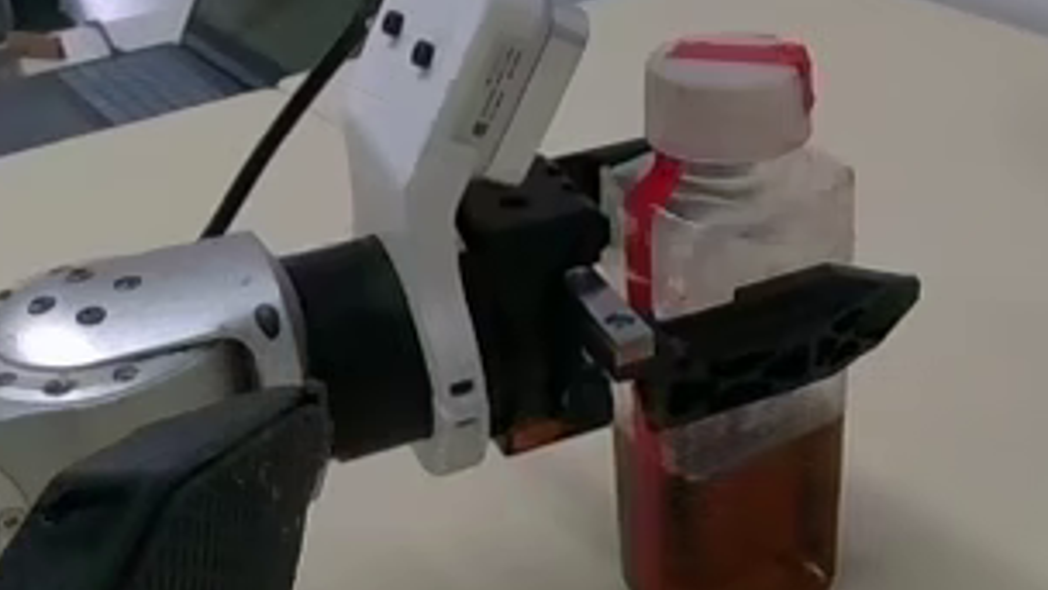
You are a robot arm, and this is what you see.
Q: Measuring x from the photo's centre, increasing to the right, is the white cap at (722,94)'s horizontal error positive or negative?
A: positive
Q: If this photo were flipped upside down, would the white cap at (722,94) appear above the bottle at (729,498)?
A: no
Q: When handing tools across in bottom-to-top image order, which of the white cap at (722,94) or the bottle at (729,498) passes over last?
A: the white cap
